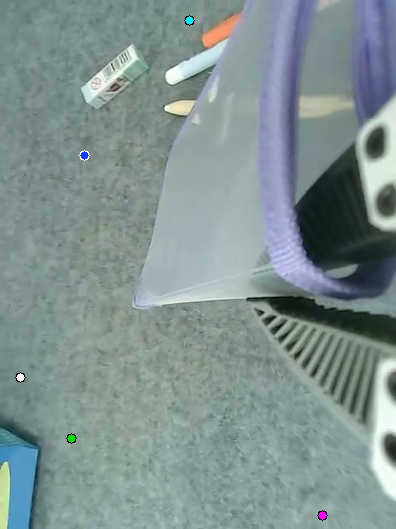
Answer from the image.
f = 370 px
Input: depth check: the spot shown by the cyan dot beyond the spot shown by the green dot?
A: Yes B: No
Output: B
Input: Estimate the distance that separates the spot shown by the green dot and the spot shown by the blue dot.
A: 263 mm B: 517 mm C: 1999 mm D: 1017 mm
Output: A
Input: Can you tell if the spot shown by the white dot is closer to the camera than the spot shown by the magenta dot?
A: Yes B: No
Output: B
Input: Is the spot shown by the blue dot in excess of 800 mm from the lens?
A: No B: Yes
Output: A
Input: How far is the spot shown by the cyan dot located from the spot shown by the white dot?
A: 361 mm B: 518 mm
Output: A
